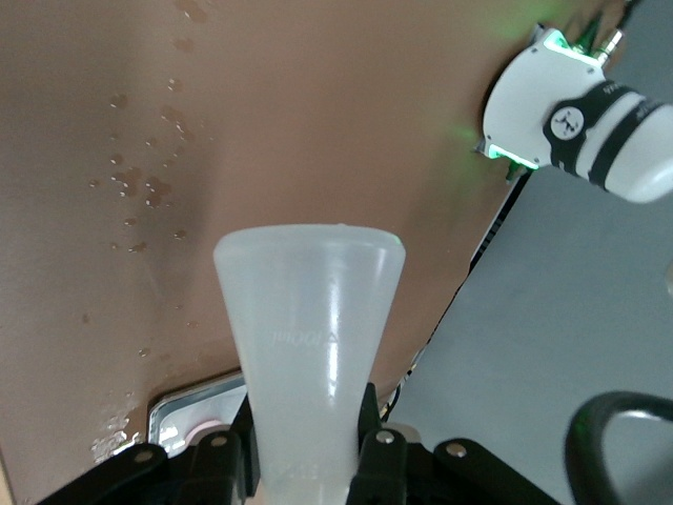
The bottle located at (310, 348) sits 12.5 cm from the camera.
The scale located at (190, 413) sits 53.8 cm from the camera.
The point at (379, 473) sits 9.5 cm from the camera.
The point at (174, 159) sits 35.9 cm from the camera.
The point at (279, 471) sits 12.7 cm from the camera.
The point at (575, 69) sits 51.0 cm from the camera.
